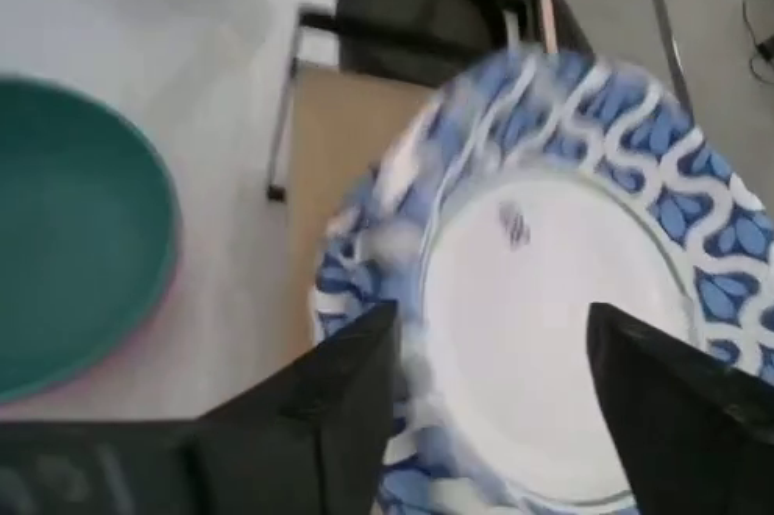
Does aligning the hand with the teal round bowl @ (60,195) involve moving right?
A: No
B: Yes
A
would 40 cm of forward travel leave the gripper short of the teal round bowl @ (60,195)
A: No
B: Yes
A
